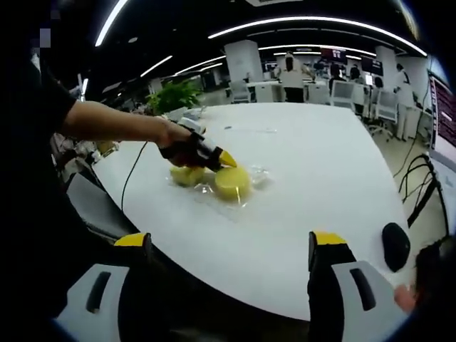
[request] Using a camera frame where z increases straight out from the lens, is the z value of the potted plant smaller than that of the round yellow block seen at (231,179)?
(1) yes
(2) no
[reply] (2) no
[request] By the rule that equal-sized things look smaller with distance, which of two equal-sized objects at these positions would seem smallest, the potted plant or the round yellow block seen at (231,179)?
(1) the round yellow block
(2) the potted plant
[reply] (2) the potted plant
[request] To describe the round yellow block seen at (231,179) compared to the potted plant in real life, which word is inaccurate, bigger or smaller?
(1) bigger
(2) smaller
[reply] (1) bigger
[request] With a dark bar growing down from the image's top, would the potted plant stay uncovered longer than the round yellow block seen at (231,179)?
(1) no
(2) yes
[reply] (1) no
[request] If a banner gradually covered the image from the bottom up, which of the potted plant or the round yellow block seen at (231,179) would be hidden first?
(1) the round yellow block
(2) the potted plant
[reply] (1) the round yellow block
[request] Would you advise leaving a smaller empty area for the round yellow block seen at (231,179) than for the potted plant on a desk?
(1) no
(2) yes
[reply] (2) yes
